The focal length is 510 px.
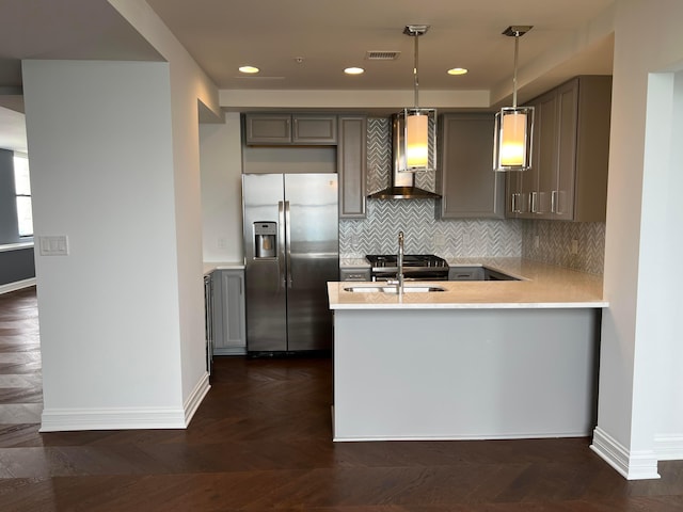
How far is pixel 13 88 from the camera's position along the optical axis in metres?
3.79

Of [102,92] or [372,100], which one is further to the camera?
[372,100]

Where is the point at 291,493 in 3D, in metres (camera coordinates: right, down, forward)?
(-0.25, 1.20, 2.56)

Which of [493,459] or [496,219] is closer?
[493,459]

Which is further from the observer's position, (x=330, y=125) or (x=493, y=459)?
(x=330, y=125)

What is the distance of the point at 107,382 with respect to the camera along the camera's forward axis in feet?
10.8

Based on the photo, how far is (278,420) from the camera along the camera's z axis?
3.46 m

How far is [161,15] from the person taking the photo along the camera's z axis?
2883mm

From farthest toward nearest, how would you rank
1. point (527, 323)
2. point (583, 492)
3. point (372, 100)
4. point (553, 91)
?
point (372, 100) > point (553, 91) > point (527, 323) > point (583, 492)

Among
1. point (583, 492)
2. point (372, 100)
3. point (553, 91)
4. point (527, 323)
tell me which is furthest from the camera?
point (372, 100)

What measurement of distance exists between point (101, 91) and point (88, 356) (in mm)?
1672

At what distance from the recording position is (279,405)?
3.73m

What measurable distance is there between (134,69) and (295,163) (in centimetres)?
246

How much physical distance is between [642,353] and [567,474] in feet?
2.48

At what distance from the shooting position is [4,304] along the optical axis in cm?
793

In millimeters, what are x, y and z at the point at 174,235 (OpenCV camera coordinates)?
(-1065, -133, 3244)

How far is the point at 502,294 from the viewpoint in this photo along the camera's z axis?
3.16m

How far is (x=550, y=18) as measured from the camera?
2.98 metres

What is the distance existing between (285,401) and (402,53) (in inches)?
106

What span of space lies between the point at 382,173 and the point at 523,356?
2.82 m

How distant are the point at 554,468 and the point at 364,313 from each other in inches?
52.8

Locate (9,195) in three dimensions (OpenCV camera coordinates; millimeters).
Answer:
(-6254, -1134, 9570)

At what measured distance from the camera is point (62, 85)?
310 centimetres
